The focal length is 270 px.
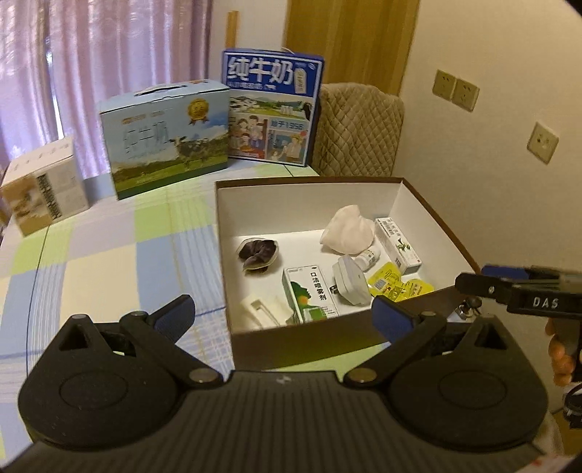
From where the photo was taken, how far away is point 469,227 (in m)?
0.76

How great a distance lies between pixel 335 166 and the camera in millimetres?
820

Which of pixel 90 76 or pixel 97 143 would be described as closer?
pixel 90 76

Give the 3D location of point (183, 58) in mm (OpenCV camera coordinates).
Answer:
(-498, -865, 1083)

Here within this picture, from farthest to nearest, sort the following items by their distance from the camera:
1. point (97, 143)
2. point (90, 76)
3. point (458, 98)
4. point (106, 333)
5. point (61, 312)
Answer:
1. point (97, 143)
2. point (90, 76)
3. point (458, 98)
4. point (61, 312)
5. point (106, 333)

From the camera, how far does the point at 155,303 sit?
1.153 ft

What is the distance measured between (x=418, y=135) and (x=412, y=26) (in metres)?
0.42

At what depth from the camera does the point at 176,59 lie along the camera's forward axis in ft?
3.52

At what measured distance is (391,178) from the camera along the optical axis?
461mm

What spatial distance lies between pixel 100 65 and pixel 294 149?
44.74 inches

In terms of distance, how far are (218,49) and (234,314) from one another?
46.40 inches

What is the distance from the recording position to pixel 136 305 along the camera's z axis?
0.34 m

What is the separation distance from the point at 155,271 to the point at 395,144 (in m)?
0.91

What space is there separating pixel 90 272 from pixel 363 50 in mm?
895

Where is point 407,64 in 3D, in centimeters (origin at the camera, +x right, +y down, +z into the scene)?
(44.8, -60.6, 77.4)

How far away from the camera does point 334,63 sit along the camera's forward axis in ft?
2.19

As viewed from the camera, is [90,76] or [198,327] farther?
[90,76]

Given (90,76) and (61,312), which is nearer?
(61,312)

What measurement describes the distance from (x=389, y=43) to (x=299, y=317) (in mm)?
877

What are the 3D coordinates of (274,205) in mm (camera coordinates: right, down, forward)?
(-17, -44, 439)

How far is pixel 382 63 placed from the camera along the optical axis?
28.94 inches

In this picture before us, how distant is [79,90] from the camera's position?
0.92m

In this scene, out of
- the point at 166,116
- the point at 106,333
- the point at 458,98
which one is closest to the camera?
the point at 106,333
